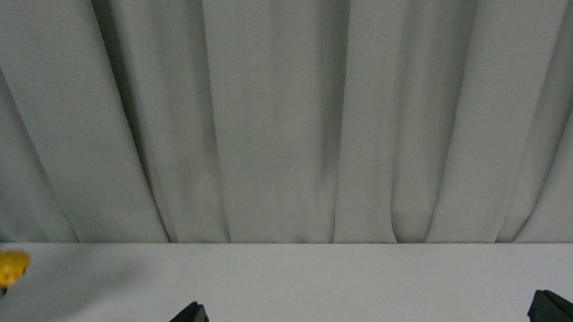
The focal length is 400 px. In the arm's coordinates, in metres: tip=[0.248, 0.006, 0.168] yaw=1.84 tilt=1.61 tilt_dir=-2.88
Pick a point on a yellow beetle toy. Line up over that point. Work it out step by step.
Yellow beetle toy: at (9, 272)
Going straight down, the gripper lands: below the picture
Offset right in the picture: about -0.278 m
Offset up in the picture: about 0.204 m
Picture right, in the arm's axes = (cos(yaw), sin(yaw)) = (cos(1.84), sin(1.84)) = (-0.266, 0.964)
Picture up, in the arm's axes = (-sin(yaw), cos(yaw)) = (-0.964, -0.266)
Move = offset right * picture right + offset up * picture up = -0.278 * (-0.266, 0.964) + 0.204 * (-0.964, -0.266) = (-0.123, -0.322) m
Target = tip + move = (0.248, 0.006) + (-0.123, -0.322) = (0.125, -0.316) m
Length of the move = sqrt((-0.123)^2 + (-0.322)^2) = 0.345 m
Lined up before the move (within 0.02 m)? 0.345 >= 0.02, so no
